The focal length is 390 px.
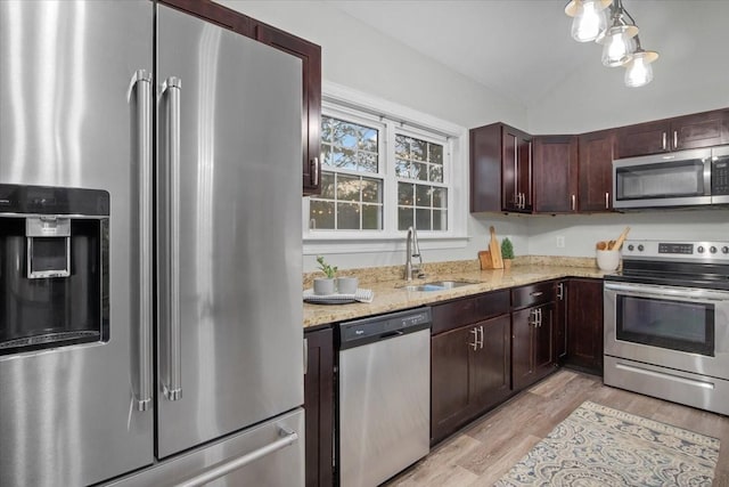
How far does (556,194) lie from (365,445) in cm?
315

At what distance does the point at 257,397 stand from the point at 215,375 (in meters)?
0.18

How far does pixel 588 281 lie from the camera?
3430 mm

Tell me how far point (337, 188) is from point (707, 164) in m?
2.87

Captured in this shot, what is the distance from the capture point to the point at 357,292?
6.84 feet

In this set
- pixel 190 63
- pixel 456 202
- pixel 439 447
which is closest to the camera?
pixel 190 63

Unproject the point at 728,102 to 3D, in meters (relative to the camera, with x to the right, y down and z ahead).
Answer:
(3.07, -1.19, 3.26)

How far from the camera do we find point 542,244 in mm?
4430

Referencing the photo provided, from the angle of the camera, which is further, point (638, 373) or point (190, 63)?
point (638, 373)

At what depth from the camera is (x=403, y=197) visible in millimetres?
3223

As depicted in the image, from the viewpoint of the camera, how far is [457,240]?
11.8 ft

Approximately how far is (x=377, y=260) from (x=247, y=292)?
1.73m

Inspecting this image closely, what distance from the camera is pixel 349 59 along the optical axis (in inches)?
104

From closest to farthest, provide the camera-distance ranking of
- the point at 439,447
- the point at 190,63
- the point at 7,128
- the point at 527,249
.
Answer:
the point at 7,128 → the point at 190,63 → the point at 439,447 → the point at 527,249

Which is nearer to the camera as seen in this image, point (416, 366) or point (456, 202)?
point (416, 366)

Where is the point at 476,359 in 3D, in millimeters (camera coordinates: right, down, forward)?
(724, 750, 2498)

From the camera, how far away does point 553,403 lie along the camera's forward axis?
9.53 ft

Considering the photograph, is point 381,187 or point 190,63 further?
point 381,187

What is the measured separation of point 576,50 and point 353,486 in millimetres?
4167

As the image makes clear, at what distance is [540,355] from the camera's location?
3207 millimetres

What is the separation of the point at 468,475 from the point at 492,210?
2.23 metres

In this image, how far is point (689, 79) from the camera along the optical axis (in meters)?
3.44

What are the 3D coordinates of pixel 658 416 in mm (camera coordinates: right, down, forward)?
(2053, 1207, 2699)
